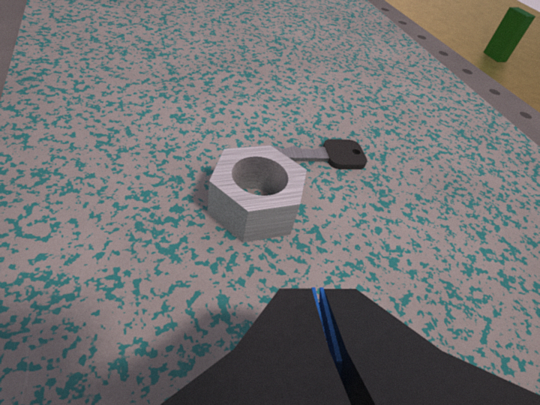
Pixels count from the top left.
(1) Is the nut at (250,208) or is the spot at pixel (308,34) the farther one from the camera?
Solution: the spot at pixel (308,34)
(2) how far between the key at (331,154) and the nut at (250,208)
A rough figure will do.
Solution: approximately 7 centimeters
(3) i need the depth for the key at (331,154)
A rough figure will do.
Solution: approximately 17 centimeters
